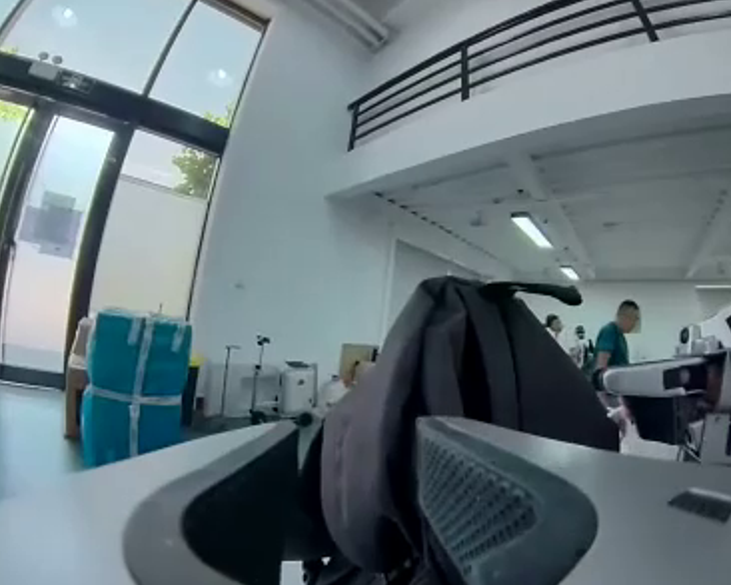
Q: What distance is the surface at [378, 272] from the camera at? (Unit: metres) No need to be exact. Tell me briefly.
A: The camera is separated from the surface at [378, 272] by 3.6 m.
Q: Is the surface at [346, 174] located more distant from the camera compared to the surface at [90, 304]?
A: Yep.
Q: Camera distance of the surface at [184, 208]? (Unit: metres) No need to be exact. Tell me briefly.
A: The depth of the surface at [184, 208] is 2.4 m.
Q: Guess how far the surface at [286, 164] is from the lens. (Unit: metres) No need to be exact. Tell me briefly.
A: The surface at [286, 164] lies at roughly 2.8 m from the camera.
